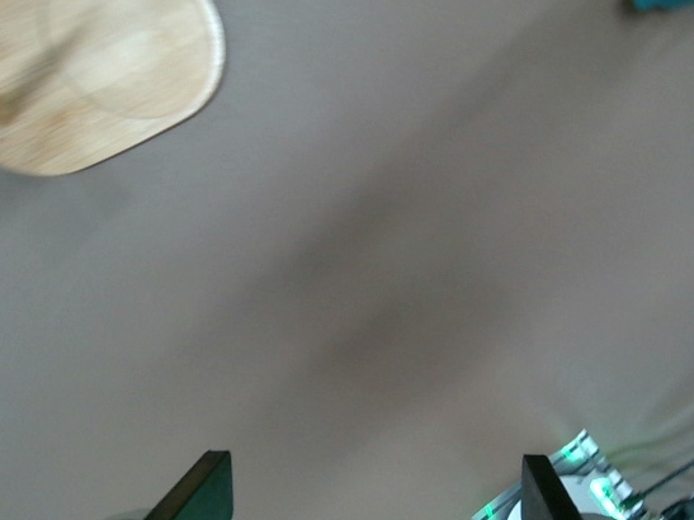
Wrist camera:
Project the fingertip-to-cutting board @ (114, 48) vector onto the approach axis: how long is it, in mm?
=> The remaining forward travel before the fingers are even with the cutting board @ (114, 48) is 237 millimetres.
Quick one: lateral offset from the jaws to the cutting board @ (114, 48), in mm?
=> Relative to the jaws, the side-to-side position of the cutting board @ (114, 48) is 221 millimetres left.
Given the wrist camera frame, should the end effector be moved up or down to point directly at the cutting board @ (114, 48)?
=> In the wrist camera image, pointing straight at the cutting board @ (114, 48) requires the gripper to move up.
